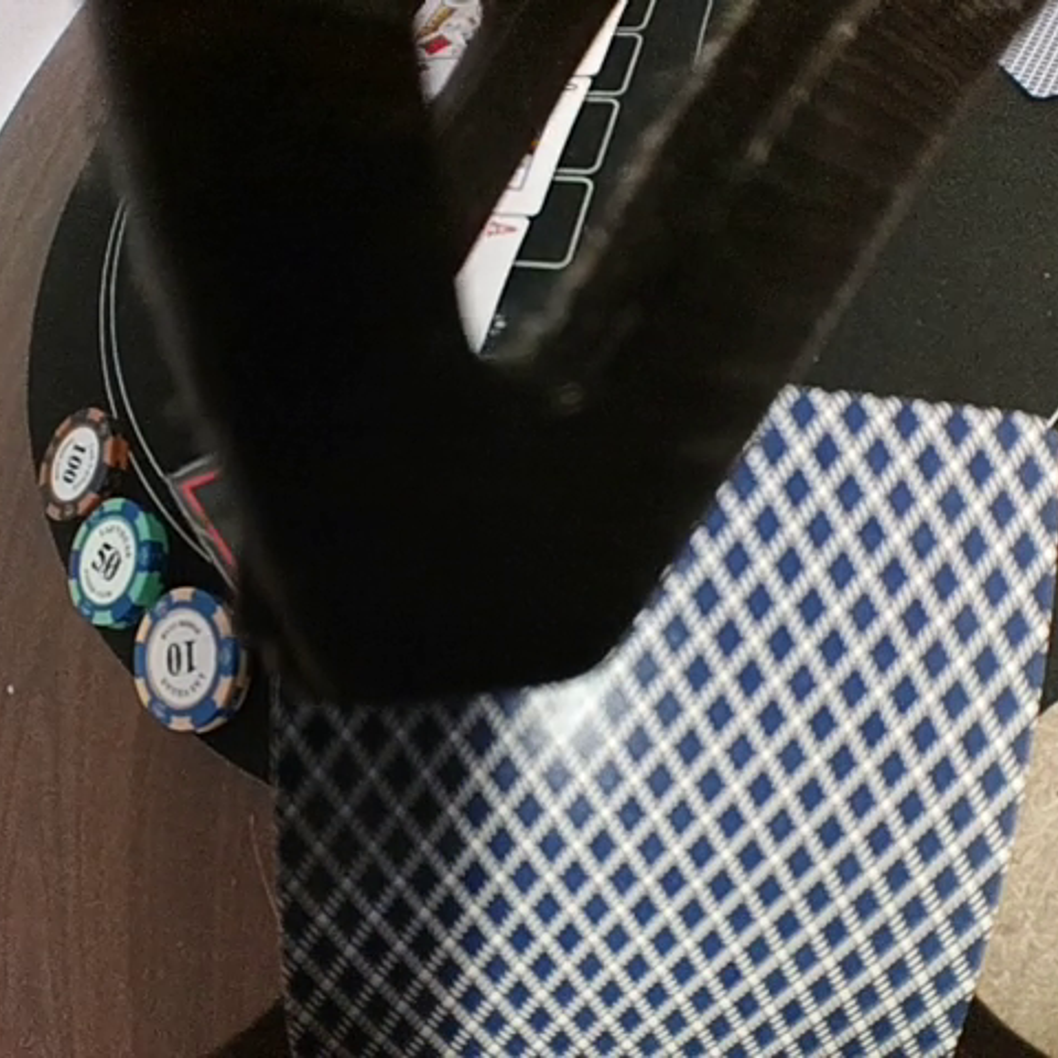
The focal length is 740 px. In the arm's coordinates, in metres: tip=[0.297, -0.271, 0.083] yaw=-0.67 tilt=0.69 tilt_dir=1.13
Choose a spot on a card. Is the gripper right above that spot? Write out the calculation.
Card: at (492, 265)
Where the gripper would land: (628, 935)
Offset right in the image ≈ -0.051 m
Offset up in the image ≈ 0.158 m
Image right, in the arm's axes = (cos(yaw), sin(yaw)) = (cos(-0.67), sin(-0.67)) = (0.784, -0.621)
Image up, in the arm's axes = (-sin(yaw), cos(yaw)) = (0.621, 0.784)
Move = offset right · image right + offset up · image up = -0.051 · (0.784, -0.621) + 0.158 · (0.621, 0.784) = (0.058, 0.156) m
Goal = tip + move = (0.297, -0.271) + (0.058, 0.156) = (0.355, -0.115) m
Length of the move = √(0.058² + 0.156²) = 0.166 m
Lined up (within 0.02 m)? 0.166 ≥ 0.02, so no
